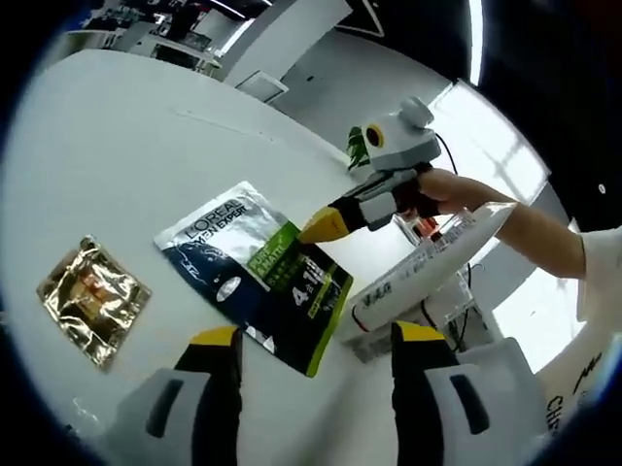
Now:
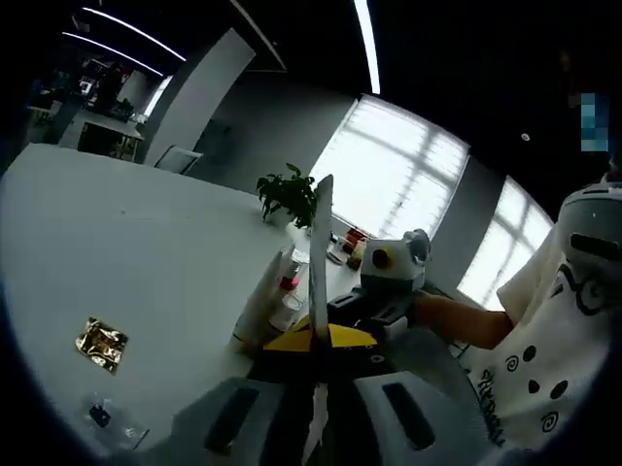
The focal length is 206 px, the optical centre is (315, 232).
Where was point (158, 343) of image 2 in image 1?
[212, 318]
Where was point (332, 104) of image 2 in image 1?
[426, 80]
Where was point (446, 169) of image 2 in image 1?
[523, 185]
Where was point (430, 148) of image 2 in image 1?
[513, 157]
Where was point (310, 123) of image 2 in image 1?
[401, 93]
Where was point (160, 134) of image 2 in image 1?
[240, 68]
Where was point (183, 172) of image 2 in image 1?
[263, 104]
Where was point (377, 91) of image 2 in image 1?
[475, 82]
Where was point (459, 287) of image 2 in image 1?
[494, 312]
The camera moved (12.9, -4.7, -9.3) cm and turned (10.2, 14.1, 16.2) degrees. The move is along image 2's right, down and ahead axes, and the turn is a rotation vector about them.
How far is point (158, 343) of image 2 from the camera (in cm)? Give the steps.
Same point in image 1: (212, 318)
Lens distortion: too large to triangulate
Depth by eye: about 17.5 cm
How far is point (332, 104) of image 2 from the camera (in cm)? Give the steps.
Same point in image 1: (426, 80)
Lens distortion: too large to triangulate
Depth by eye: about 254.3 cm
